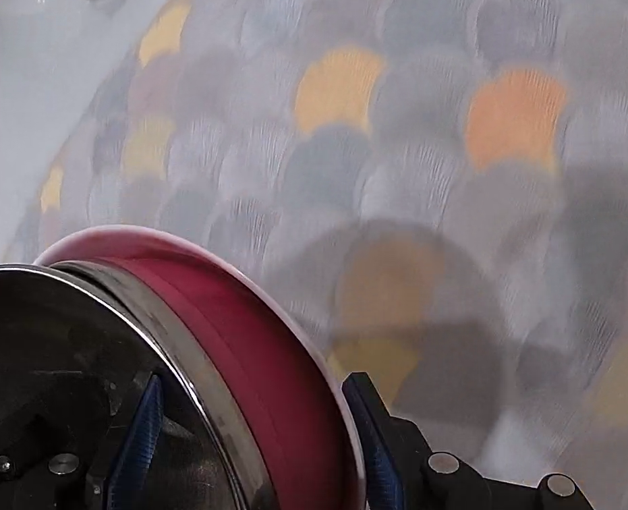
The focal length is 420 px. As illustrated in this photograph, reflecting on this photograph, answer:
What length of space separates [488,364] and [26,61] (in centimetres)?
58.3

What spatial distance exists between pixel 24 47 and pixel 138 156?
355 millimetres

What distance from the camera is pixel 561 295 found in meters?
0.16

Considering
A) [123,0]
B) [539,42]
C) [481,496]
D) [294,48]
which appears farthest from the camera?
[123,0]

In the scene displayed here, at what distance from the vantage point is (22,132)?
39.5cm

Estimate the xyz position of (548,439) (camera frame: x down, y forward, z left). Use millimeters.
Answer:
(82, 156, -113)

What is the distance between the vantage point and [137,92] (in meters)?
0.28

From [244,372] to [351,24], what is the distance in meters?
0.19

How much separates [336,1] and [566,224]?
0.16 m

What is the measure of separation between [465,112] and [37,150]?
42.0 cm

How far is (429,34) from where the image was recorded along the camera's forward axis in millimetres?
179

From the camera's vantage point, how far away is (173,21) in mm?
257

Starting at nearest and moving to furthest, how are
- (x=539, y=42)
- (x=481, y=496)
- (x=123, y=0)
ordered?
(x=481, y=496), (x=539, y=42), (x=123, y=0)

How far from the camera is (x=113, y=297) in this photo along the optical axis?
9.3 centimetres

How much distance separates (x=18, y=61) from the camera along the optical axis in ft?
1.35

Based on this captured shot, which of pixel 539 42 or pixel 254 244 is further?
pixel 254 244

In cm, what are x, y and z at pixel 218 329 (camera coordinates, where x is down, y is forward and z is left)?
(1.8, 9.9, 2.3)

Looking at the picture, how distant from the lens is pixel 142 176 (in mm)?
272

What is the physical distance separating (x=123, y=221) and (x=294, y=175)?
0.486ft

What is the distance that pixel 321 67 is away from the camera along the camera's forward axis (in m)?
0.20

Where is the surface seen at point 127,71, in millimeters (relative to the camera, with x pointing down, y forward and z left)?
(-149, 282, 143)

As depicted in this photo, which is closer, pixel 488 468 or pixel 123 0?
pixel 488 468

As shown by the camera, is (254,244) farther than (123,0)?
No
